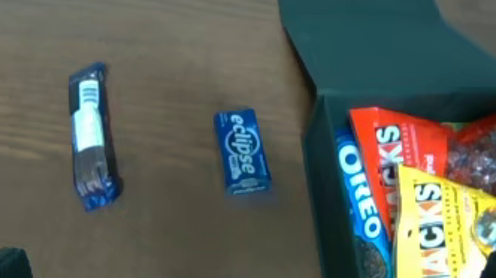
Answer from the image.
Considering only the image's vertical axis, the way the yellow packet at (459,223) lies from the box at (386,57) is down.
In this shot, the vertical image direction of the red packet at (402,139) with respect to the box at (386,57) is down.
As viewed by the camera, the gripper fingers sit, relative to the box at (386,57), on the left.
